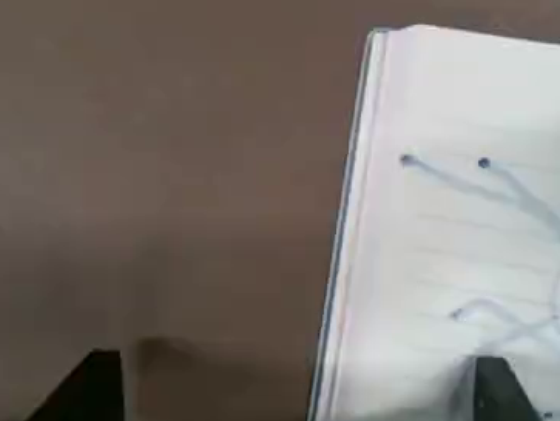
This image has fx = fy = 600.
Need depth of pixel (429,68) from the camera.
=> 14.3 cm
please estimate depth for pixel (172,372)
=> 16.3 cm
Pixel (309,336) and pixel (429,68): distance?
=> 7.4 cm
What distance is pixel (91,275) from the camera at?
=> 16.4 cm
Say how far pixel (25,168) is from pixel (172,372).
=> 6.7 cm
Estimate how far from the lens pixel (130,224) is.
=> 16.1 cm
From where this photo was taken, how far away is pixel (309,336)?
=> 15.5 cm
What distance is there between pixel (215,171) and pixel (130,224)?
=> 2.7 cm
